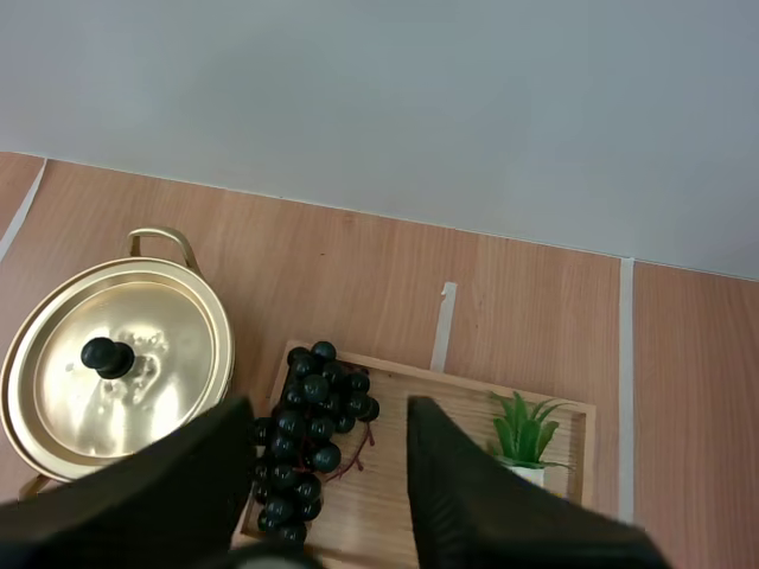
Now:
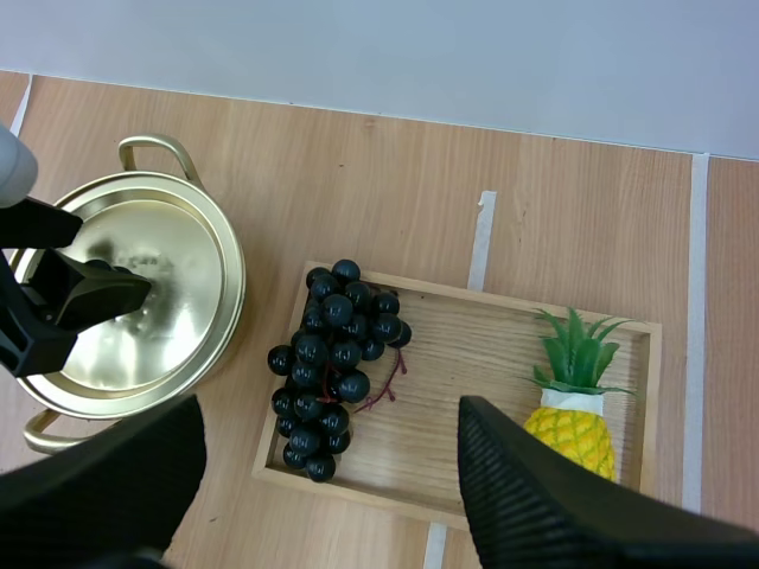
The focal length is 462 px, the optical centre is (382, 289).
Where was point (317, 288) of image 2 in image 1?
[297, 367]
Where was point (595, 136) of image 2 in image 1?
[541, 240]
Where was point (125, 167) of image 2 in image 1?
[130, 253]
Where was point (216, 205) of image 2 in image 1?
[211, 289]
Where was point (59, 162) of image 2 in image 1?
[64, 238]
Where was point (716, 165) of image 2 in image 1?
[640, 268]
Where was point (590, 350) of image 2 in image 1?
[532, 429]
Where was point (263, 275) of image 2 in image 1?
[247, 350]
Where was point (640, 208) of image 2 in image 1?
[579, 302]
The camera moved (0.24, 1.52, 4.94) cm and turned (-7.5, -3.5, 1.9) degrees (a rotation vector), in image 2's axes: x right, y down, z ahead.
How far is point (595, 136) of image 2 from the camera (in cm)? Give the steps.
Same point in image 1: (541, 240)
Lens distortion: small
With the camera's turn undone = (541, 240) rotated by (7.5, 3.5, -1.9) degrees = (575, 170)
Disparity in y = 170 − 136 = 34 px
Pixels from centre = 170 − 289 = -119 px
Depth = (focal length × move down − pixels from centre × move ahead) / disparity = (462 × 1.52 − (-119) × 4.94) / 34 = (702.24 − (-587.86)) / 34 = 1290.1 / 34 = 37.9 cm
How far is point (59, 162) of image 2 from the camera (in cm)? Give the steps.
Same point in image 1: (64, 238)
Lens distortion: small
With the camera's turn undone = (64, 238) rotated by (7.5, 3.5, -1.9) degrees = (95, 189)
Disparity in x = 95 − 59 = 36 px
Pixels from centre = 95 − 382 = -287 px
Depth = (focal length × move right − pixels from centre × move ahead) / disparity = (462 × 0.24 − (-287) × 4.94) / 36 = (110.88 − (-1417.78)) / 36 = 1528.66 / 36 = 42.5 cm
